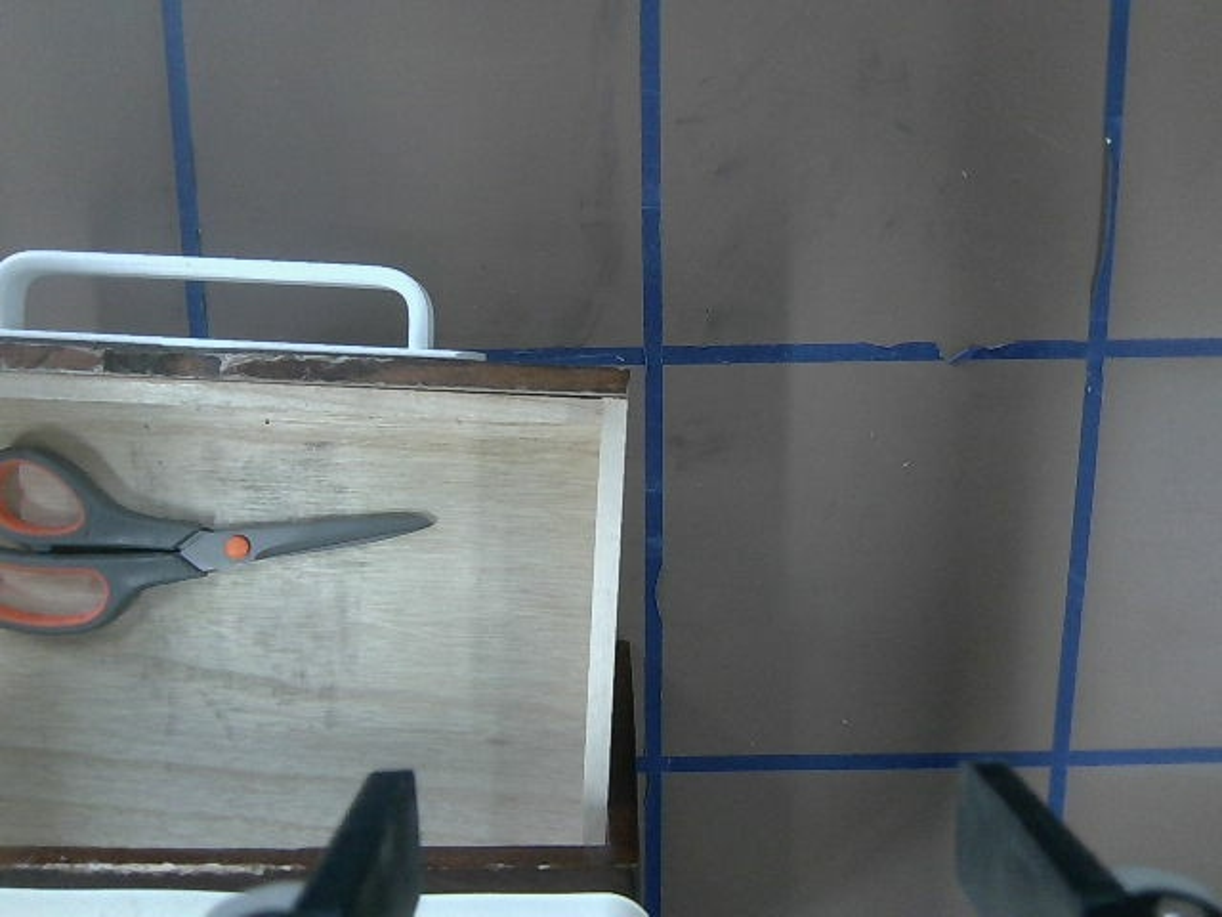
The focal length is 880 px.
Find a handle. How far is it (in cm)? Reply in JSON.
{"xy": [52, 593], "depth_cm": 34.8}
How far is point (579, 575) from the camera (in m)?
0.364
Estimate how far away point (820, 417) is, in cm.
48.1
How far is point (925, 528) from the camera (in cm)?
49.2
